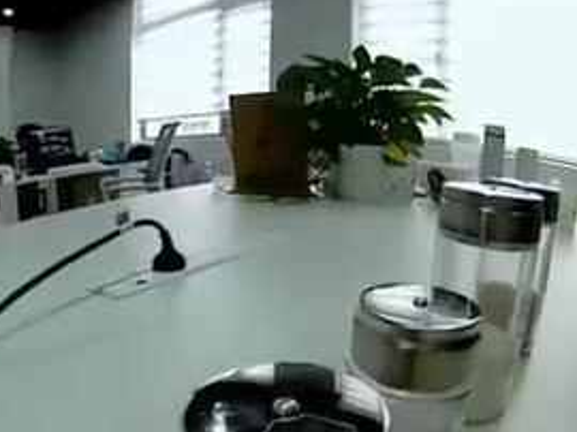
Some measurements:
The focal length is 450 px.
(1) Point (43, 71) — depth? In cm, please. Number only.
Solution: 472.6
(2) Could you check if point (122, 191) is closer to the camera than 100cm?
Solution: No.
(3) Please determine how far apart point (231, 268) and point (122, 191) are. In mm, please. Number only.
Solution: 2335
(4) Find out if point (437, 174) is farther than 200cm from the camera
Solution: No.
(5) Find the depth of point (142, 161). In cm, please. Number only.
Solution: 321.0
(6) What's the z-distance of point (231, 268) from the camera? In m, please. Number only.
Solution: 0.480
